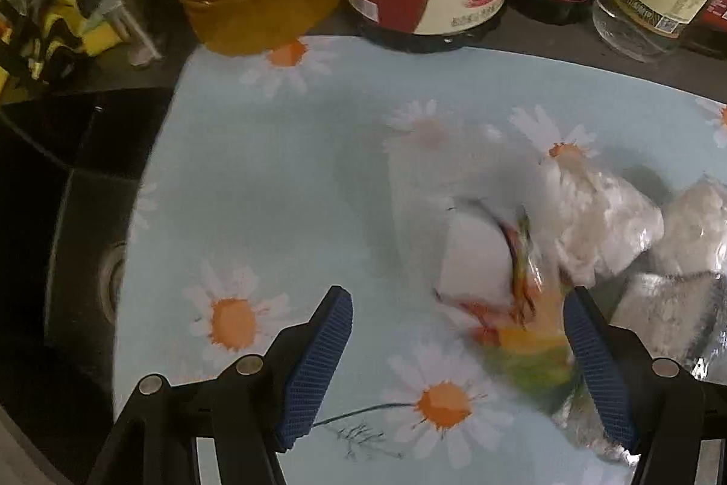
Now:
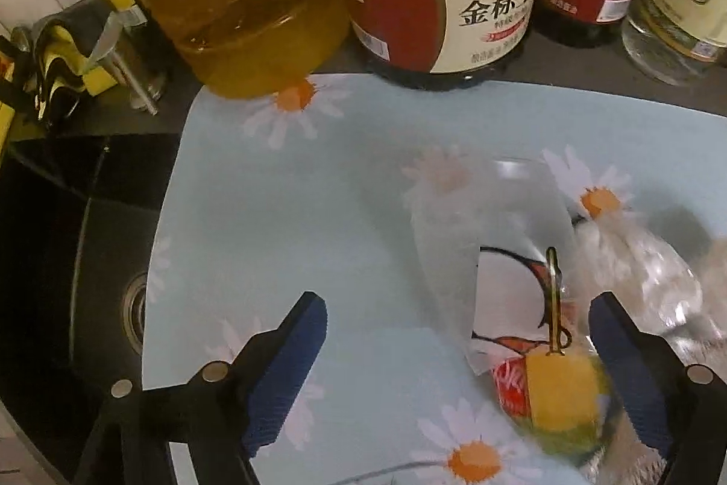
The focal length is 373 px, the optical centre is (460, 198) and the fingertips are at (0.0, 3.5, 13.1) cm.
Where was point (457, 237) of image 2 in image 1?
[432, 187]
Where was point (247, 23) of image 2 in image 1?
out of view
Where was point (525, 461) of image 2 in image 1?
[496, 405]
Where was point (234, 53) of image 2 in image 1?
[236, 11]
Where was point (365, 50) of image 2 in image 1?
[355, 14]
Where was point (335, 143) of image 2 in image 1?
[322, 97]
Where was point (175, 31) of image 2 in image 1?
out of view
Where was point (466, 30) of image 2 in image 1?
out of view
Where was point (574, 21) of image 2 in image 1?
out of view
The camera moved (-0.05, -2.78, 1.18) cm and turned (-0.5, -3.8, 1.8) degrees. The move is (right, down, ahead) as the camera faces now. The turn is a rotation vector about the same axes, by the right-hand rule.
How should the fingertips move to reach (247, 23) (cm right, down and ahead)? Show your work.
In image 1: out of view, so can't triangulate
Depth by eye: about 14.6 cm
Right of the camera: about -10.4 cm
Down from the camera: about -8.6 cm
Offset = (right, down, depth) - fingertips = (-10.4, -8.6, 14.6) - (0.0, 3.5, 13.1) = (-10.4, -12.1, 1.5) cm
Between the fingers? no
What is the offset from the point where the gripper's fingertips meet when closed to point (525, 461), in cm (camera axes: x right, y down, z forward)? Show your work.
In image 1: (496, 405)
Lens distortion: too large to triangulate
Depth by eye: about 13.7 cm
Right of the camera: about 3.0 cm
Down from the camera: about 12.0 cm
Offset = (right, down, depth) - fingertips = (3.0, 12.0, 13.7) - (0.0, 3.5, 13.1) = (3.0, 8.5, 0.6) cm
Between the fingers? no
